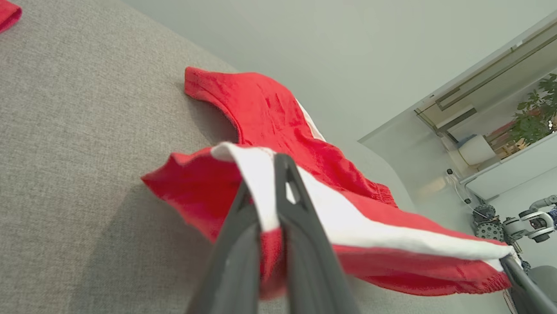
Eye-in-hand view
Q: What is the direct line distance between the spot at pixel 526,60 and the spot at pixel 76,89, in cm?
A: 431.2cm.
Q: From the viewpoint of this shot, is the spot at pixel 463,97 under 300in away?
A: Yes.
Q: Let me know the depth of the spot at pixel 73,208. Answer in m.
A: 0.155m.
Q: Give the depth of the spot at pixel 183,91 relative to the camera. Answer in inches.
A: 10.9in.
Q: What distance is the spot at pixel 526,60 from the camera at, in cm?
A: 336.5cm.
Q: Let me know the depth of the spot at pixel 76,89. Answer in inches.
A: 7.6in.
